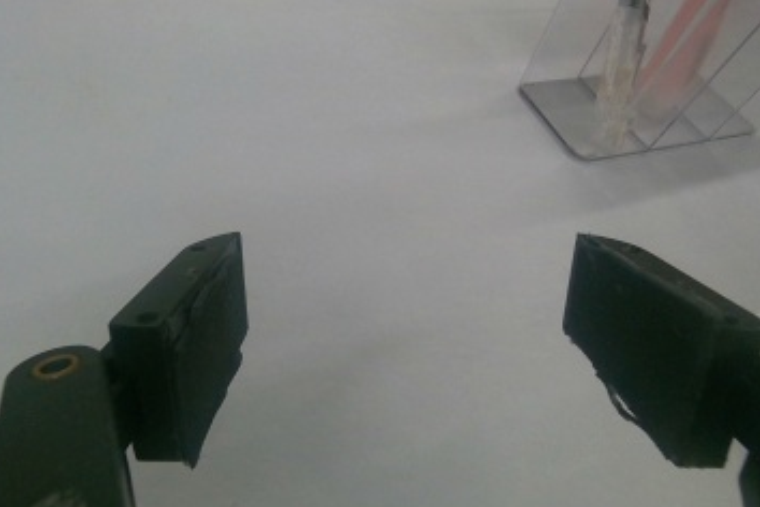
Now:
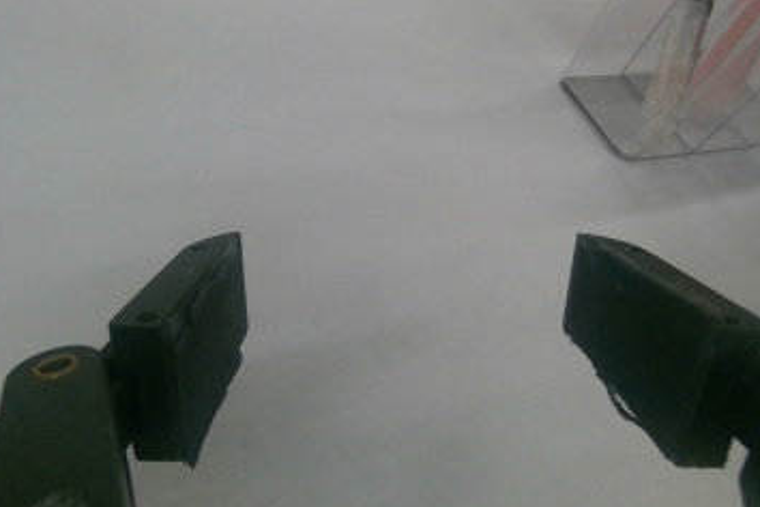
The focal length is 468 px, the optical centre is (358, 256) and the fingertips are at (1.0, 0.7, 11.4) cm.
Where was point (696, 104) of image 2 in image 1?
[646, 100]
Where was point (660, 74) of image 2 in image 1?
[606, 76]
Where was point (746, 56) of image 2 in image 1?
[693, 47]
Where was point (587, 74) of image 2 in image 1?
[544, 79]
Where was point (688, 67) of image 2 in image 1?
[633, 65]
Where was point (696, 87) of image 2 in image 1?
[642, 83]
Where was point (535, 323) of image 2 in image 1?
[520, 328]
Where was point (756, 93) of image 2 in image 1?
[706, 84]
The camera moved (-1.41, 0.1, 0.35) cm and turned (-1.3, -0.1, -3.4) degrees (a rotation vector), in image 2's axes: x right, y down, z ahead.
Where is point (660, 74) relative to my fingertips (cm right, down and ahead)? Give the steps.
Match in image 1: (606, 76)
Lens distortion: small
With the camera's turn undone = (606, 76) rotated by (1.3, 0.1, 3.4) degrees = (620, 79)
Shift in x = 620 − 660 = -40 px
Pixels from centre = 620 − 358 = 262 px
Depth = (focal length × move right − pixels from centre × move ahead) ÷ shift = (468 × (-1.41) − 262 × 0.35) ÷ (-40) = (-659.88 − 91.7) ÷ (-40) = -751.58 ÷ (-40) = 18.8 cm
Right of the camera ≈ 12.3 cm
Down from the camera ≈ -7.4 cm
Offset = (right, down, depth) − fingertips = (12.3, -7.4, 18.8) − (1.0, 0.7, 11.4) = (11.3, -8.1, 7.4) cm
Is that point where the fingertips would close? no
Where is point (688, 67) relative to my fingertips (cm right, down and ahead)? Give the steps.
Match in image 1: (633, 65)
Lens distortion: small
With the camera's turn undone = (633, 65) rotated by (1.3, 0.1, 3.4) degrees = (648, 69)
Shift in x = 648 − 688 = -40 px
Pixels from centre = 648 − 358 = 290 px
Depth = (focal length × move right − pixels from centre × move ahead) ÷ shift = (468 × (-1.41) − 290 × 0.35) ÷ (-40) = (-659.88 − 101.5) ÷ (-40) = -761.38 ÷ (-40) = 19.0 cm
Right of the camera ≈ 13.5 cm
Down from the camera ≈ -7.8 cm
Offset = (right, down, depth) − fingertips = (13.5, -7.8, 19.0) − (1.0, 0.7, 11.4) = (12.5, -8.5, 7.6) cm
Is that point where the fingertips would close? no
